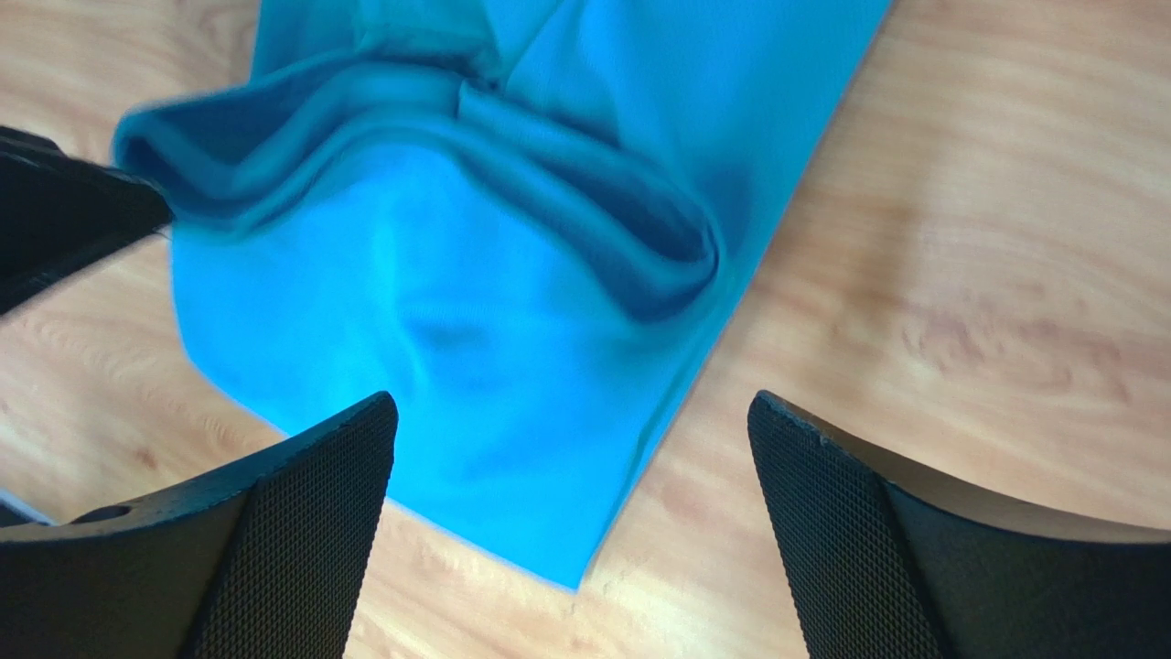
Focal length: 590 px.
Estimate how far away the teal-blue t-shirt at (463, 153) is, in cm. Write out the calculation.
Real span ≈ 20.3 cm
Endpoints: (254, 38), (737, 304)
Span in pixels = sqrt((737 - 254)^2 + (304 - 38)^2) = 551 px
Distance from the camera = focal length * real span / span in pixels = 590 * 20.3 / 551 = 21.7 cm
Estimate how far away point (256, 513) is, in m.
0.085
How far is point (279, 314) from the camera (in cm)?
25.2
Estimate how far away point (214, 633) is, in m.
0.075
